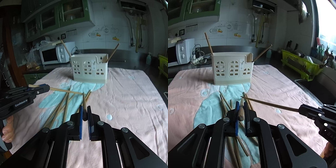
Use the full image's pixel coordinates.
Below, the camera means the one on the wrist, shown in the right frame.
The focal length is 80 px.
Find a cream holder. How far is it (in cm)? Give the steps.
Pixel: (233, 68)
Endpoints: (212, 69), (253, 67)
Size in the image = sqrt((253 - 212)^2 + (69 - 67)^2) = 41 px
Actual size: about 18.7 cm
Depth = focal length * actual size / size in the image = 80 * 18.7 / 41 = 36.5 cm
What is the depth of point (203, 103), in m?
0.263
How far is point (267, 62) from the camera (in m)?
0.836
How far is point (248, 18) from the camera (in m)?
0.852
